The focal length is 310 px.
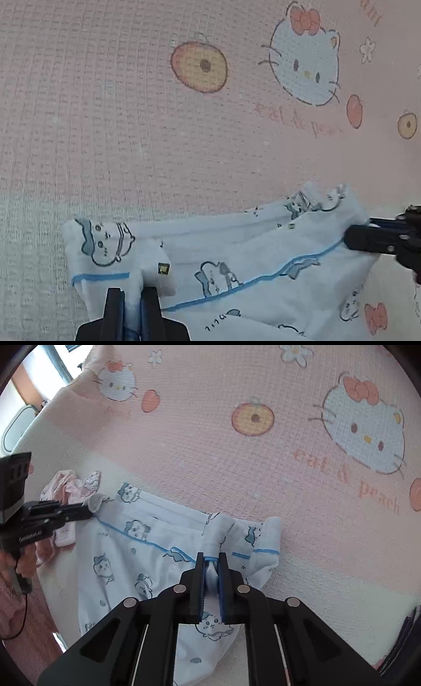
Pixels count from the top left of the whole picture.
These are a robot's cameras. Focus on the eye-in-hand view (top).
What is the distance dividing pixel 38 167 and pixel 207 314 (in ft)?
0.49

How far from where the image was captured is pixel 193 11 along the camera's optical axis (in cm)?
30.2

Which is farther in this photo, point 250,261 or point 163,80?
point 163,80

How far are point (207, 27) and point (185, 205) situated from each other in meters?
0.21

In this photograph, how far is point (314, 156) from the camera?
38.6cm

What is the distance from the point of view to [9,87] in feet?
0.68

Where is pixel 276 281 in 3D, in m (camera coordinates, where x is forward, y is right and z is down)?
(0.202, 0.049, 0.075)

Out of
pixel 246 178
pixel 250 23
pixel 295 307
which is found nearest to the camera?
pixel 295 307

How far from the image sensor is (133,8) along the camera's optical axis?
272 millimetres

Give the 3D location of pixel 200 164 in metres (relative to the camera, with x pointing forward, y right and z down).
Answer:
(0.266, -0.008, -0.006)

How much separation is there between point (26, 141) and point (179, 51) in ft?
0.59

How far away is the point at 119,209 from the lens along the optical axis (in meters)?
0.20

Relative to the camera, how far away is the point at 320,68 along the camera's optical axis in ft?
1.45

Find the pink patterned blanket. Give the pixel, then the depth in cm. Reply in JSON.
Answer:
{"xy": [46, 97], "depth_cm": 22.2}

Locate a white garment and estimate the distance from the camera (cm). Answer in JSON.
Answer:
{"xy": [255, 280], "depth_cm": 19.9}

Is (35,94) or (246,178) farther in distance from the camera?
(246,178)

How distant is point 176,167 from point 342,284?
0.530 feet

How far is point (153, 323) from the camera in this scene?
8.8 cm

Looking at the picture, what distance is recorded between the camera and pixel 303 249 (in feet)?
0.72
